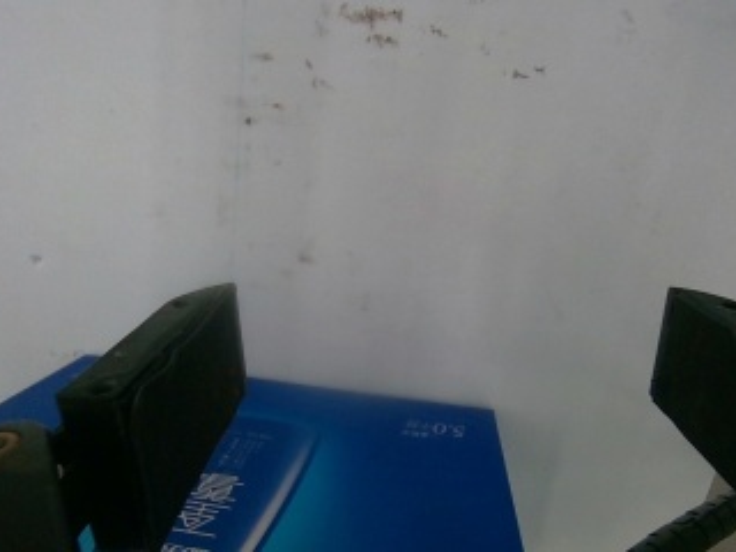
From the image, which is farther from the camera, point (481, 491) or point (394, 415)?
point (394, 415)

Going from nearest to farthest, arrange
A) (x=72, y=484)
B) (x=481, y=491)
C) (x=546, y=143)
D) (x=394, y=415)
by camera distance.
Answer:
(x=72, y=484) → (x=481, y=491) → (x=546, y=143) → (x=394, y=415)

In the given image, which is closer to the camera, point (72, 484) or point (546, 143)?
point (72, 484)

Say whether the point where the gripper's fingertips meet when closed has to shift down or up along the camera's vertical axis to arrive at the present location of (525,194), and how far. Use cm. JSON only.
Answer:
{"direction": "up", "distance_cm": 4.9}

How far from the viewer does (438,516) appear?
20.2 cm

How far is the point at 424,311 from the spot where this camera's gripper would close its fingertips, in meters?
0.16

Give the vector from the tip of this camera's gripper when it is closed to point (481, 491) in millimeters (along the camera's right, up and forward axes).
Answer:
(34, -88, 106)

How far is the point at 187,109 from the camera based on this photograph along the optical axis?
10.24 inches

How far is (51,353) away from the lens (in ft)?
1.01

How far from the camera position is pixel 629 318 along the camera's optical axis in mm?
262

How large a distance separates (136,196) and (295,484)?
17.2 cm

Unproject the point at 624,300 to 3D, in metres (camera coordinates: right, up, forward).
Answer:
(0.138, -0.013, 0.260)

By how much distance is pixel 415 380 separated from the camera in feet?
0.94

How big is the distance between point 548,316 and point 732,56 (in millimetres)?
152

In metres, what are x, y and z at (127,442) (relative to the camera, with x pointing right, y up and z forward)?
(-0.029, -0.021, 0.063)

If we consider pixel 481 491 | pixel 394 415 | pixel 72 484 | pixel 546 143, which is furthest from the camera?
pixel 394 415

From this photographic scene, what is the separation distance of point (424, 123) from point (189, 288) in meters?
0.16

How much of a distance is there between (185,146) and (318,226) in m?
0.08

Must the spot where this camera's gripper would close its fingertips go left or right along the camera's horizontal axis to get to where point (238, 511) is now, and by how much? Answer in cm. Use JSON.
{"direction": "left", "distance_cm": 6.7}

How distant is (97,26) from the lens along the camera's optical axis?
0.26 meters

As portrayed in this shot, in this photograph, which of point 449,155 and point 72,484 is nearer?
point 72,484

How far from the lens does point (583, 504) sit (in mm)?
296

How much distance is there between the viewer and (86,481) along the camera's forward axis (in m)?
0.06

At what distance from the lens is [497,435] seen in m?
0.26

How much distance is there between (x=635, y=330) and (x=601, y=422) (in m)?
0.06

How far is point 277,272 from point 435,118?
0.385ft

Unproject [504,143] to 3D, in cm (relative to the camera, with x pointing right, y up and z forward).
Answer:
(6.9, 6.6, 24.6)
